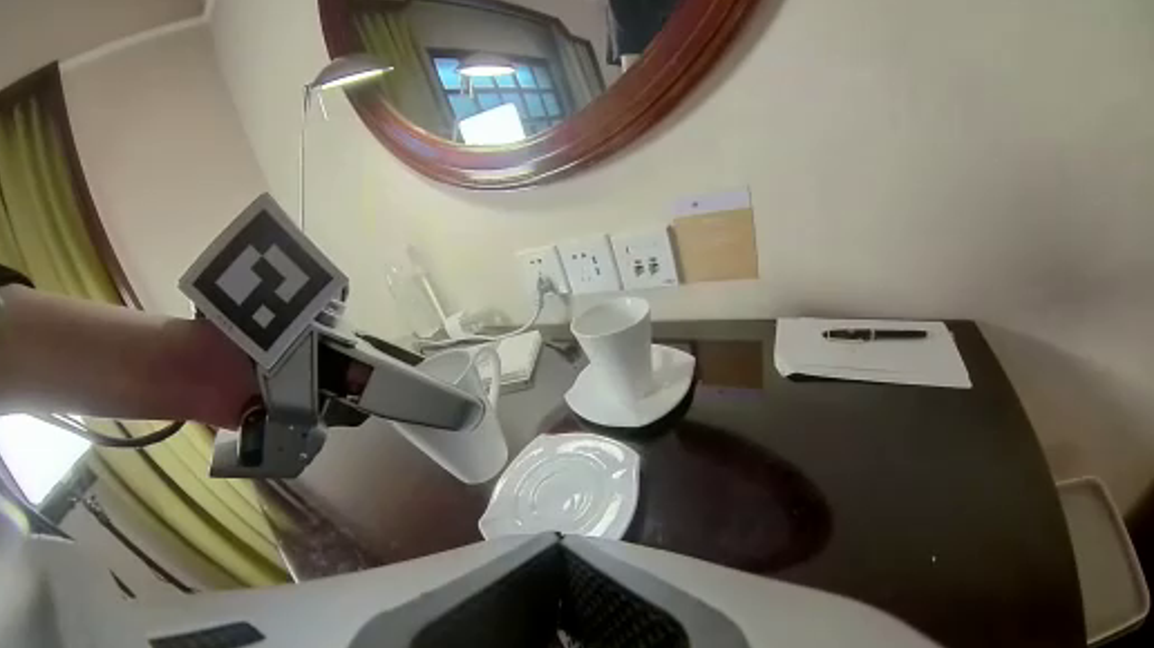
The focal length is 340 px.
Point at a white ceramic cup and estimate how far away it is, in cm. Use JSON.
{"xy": [631, 378], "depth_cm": 34.3}
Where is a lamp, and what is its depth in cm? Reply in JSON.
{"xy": [358, 68], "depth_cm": 31.2}
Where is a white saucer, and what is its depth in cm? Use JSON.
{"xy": [578, 481], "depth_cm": 29.9}
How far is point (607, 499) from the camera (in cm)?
27.1
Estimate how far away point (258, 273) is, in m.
0.128
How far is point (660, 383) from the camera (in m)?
0.366
